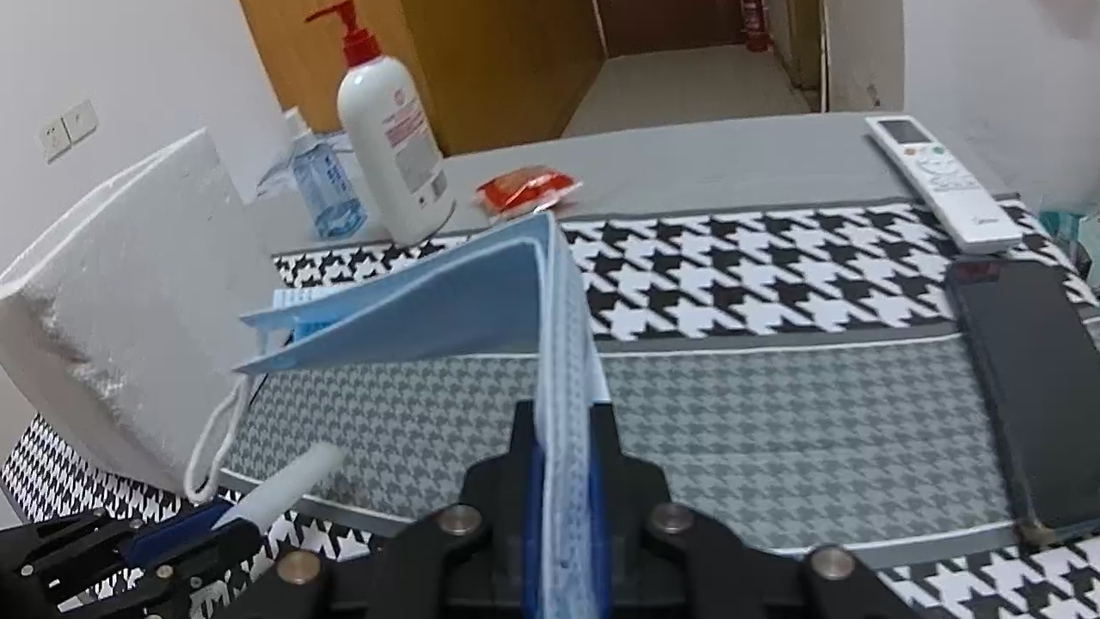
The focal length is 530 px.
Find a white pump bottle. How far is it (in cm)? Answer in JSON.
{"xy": [390, 151], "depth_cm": 36.6}
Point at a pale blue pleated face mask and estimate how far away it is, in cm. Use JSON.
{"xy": [425, 324], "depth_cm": 12.9}
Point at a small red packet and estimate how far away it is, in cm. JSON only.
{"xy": [528, 192], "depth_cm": 37.9}
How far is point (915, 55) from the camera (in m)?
0.938
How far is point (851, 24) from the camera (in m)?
1.306
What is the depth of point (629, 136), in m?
0.480
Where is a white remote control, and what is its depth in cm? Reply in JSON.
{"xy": [945, 182], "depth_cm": 27.8}
